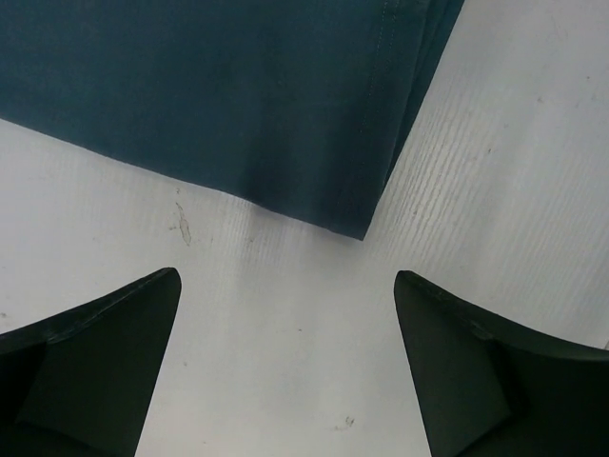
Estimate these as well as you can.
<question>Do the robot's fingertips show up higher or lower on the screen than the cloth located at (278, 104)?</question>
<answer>Lower</answer>
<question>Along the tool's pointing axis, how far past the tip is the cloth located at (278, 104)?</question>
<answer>110 mm</answer>
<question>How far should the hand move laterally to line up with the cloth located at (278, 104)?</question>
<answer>Left 8 mm</answer>
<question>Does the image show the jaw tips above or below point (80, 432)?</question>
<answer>Above</answer>
